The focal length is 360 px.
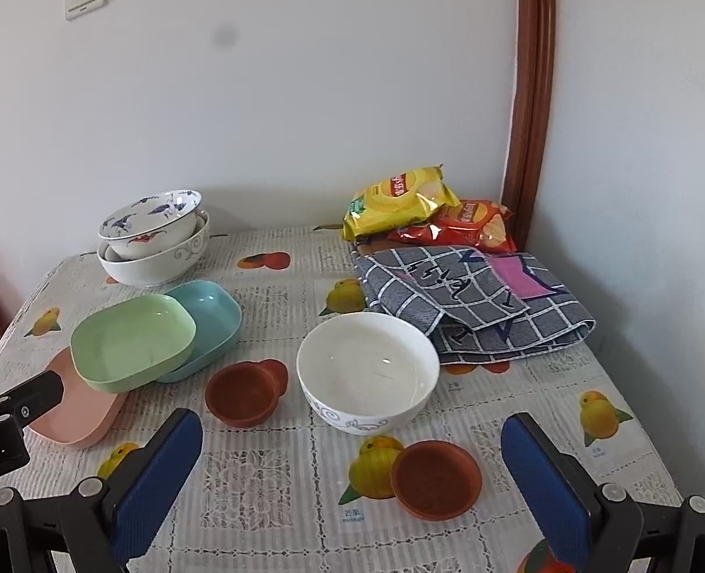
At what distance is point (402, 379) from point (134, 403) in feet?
0.937

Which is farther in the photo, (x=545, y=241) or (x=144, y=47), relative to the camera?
(x=545, y=241)

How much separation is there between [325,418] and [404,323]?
12.1cm

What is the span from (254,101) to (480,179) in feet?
1.522

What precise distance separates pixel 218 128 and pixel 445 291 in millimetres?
463

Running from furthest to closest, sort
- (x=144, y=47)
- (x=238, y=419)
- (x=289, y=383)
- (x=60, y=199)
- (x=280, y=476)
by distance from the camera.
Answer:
1. (x=60, y=199)
2. (x=144, y=47)
3. (x=289, y=383)
4. (x=238, y=419)
5. (x=280, y=476)

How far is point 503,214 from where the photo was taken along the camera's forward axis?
0.536 m

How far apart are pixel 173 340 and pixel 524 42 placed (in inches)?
29.83

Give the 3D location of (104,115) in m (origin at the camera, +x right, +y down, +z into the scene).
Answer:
(-0.450, -0.323, 0.482)

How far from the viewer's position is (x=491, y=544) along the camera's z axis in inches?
8.24

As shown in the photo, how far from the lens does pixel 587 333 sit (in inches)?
14.15

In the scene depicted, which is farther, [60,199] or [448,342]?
[60,199]

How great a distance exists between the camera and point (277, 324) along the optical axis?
0.428 meters

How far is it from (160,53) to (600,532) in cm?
71.9

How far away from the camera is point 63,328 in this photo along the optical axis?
1.340ft

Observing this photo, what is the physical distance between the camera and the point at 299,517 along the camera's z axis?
23.4 cm

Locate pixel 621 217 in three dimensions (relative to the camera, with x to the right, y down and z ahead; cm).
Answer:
(41.8, -11.6, 43.5)

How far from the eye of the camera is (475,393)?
1.115 ft

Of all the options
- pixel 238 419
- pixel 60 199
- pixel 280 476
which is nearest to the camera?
pixel 280 476

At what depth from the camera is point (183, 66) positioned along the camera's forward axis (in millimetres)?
476

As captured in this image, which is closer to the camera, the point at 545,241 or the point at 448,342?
the point at 448,342

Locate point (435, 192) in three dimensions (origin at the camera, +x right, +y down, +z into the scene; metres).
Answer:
(0.122, -0.141, 0.508)

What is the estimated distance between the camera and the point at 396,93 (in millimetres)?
569
